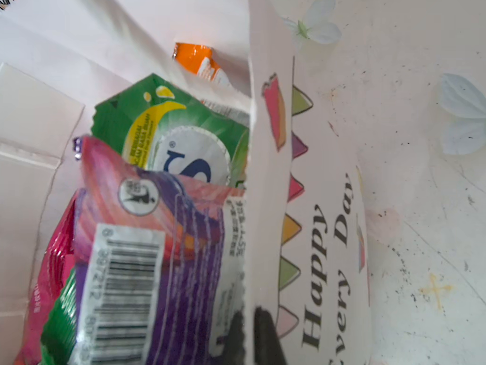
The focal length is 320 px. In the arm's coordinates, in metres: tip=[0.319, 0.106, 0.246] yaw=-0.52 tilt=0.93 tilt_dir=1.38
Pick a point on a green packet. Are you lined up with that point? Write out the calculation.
Green packet: at (167, 135)
Going straight down, the gripper lands at: (351, 300)
Offset right in the image ≈ -0.034 m
Offset up in the image ≈ 0.065 m
Image right, in the arm's axes = (cos(yaw), sin(yaw)) = (cos(-0.52), sin(-0.52)) = (0.868, -0.497)
Image up, in the arm's axes = (-sin(yaw), cos(yaw)) = (0.497, 0.868)
Move = offset right × image right + offset up × image up = -0.034 × (0.868, -0.497) + 0.065 × (0.497, 0.868) = (0.003, 0.073) m
Goal = tip + move = (0.319, 0.106) + (0.003, 0.073) = (0.322, 0.179) m
Length of the move = √(0.003² + 0.073²) = 0.073 m
Lined up (within 0.02 m)? 0.073 ≥ 0.02, so no
